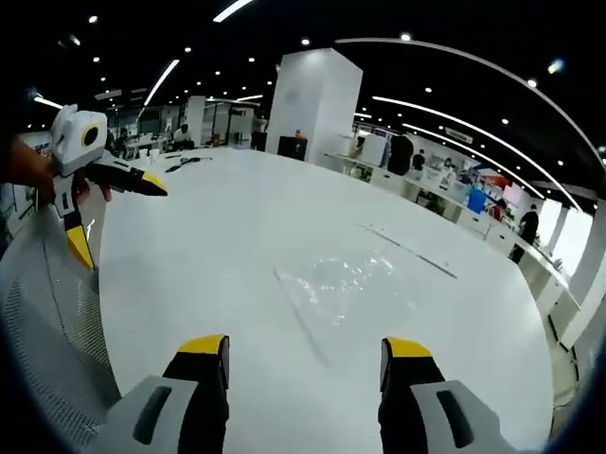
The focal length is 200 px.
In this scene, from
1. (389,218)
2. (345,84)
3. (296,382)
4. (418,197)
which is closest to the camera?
(296,382)

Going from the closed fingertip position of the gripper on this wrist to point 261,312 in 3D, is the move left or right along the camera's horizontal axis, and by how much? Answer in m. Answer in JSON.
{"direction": "left", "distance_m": 0.062}

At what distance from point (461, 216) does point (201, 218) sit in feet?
7.82

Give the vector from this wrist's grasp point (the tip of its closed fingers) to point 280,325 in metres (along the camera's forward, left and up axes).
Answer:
(0.092, 0.038, -0.041)

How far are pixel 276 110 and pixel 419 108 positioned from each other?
353.2 cm

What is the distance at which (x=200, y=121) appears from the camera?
181.68 inches

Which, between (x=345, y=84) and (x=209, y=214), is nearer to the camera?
(x=209, y=214)

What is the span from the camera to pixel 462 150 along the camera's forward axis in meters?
4.16

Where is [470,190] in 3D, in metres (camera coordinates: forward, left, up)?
(1.660, -1.941, 0.620)

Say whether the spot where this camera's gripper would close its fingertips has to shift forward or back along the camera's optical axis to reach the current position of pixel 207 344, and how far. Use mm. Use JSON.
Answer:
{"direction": "back", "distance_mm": 44}

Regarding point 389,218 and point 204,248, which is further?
point 389,218

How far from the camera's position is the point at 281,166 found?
3.416ft

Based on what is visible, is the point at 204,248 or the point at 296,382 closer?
the point at 296,382

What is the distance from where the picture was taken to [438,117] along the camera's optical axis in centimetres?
363.5

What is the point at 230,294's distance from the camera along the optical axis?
0.803 feet

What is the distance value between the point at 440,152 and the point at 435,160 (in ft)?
1.07

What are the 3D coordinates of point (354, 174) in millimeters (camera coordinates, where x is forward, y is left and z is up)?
(3762, -1034, 1395)

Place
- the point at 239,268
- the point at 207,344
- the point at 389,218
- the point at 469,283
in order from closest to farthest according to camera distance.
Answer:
the point at 207,344, the point at 239,268, the point at 469,283, the point at 389,218

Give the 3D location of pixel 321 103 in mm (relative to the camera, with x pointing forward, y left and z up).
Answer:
(2257, -252, 1939)

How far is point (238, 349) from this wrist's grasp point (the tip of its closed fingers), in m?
0.11

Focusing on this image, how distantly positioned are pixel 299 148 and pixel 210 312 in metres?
2.70

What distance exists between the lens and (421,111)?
12.177 ft

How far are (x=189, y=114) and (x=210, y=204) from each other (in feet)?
20.25

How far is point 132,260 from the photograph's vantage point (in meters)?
0.24

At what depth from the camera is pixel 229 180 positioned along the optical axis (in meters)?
0.68

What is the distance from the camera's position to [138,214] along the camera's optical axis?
1.206 feet

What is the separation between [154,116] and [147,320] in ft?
21.35
